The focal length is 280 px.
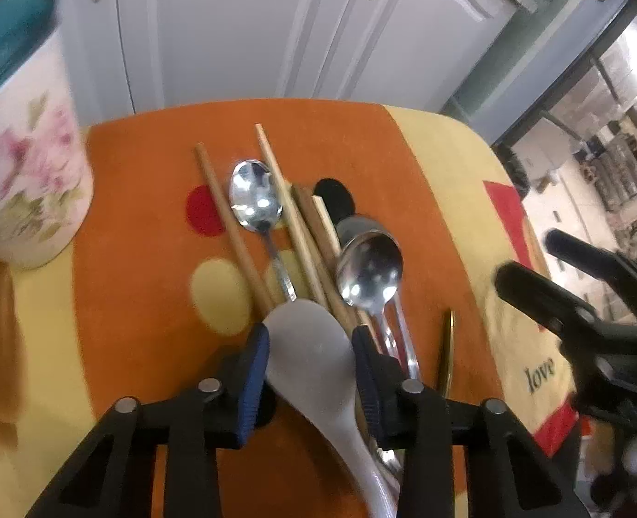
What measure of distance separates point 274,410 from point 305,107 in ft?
0.711

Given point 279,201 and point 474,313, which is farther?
point 474,313

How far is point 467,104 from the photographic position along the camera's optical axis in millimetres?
729

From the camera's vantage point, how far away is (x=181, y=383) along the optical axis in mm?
118

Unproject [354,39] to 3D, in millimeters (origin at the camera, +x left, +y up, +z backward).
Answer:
(-85, 490, -494)

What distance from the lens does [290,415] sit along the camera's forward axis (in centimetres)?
12.6

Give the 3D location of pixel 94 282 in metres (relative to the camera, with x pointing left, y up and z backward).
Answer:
(0.123, -0.012, -0.121)

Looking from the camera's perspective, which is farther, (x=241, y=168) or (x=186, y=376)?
(x=241, y=168)

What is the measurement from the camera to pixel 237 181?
150 mm

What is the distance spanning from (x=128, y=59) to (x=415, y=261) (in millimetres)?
622

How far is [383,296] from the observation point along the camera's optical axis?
135 millimetres

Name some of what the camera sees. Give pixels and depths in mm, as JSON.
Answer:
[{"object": "smooth white ceramic spoon", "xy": [317, 360], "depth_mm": 117}, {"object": "fleecy orange-and-yellow cloth", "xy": [137, 240], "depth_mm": 136}]

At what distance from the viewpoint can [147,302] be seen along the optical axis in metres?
0.127

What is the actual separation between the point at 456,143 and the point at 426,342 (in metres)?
0.212

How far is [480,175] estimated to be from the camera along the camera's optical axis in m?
0.248

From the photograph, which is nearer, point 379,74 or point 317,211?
point 317,211

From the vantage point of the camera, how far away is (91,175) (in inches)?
5.36

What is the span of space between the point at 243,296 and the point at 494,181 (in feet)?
0.887
